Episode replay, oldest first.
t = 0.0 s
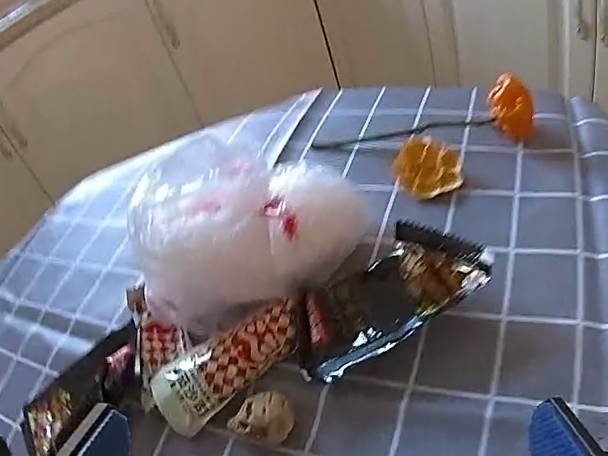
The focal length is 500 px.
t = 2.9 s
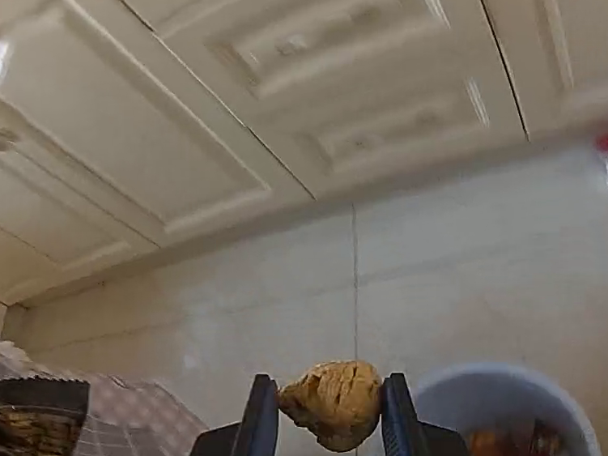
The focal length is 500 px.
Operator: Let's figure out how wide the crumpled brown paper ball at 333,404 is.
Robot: 2.2 cm
